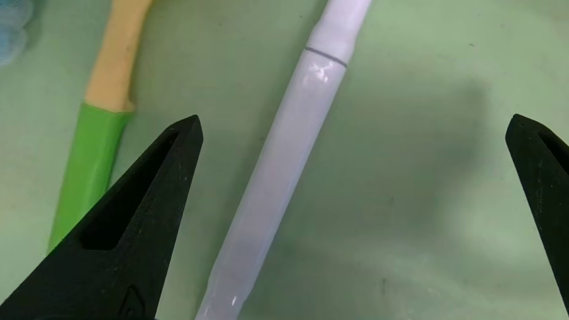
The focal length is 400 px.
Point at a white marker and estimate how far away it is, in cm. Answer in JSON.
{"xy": [327, 54], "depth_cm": 14.7}
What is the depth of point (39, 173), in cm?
15.7
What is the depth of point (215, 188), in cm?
16.2
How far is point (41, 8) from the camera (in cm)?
16.0
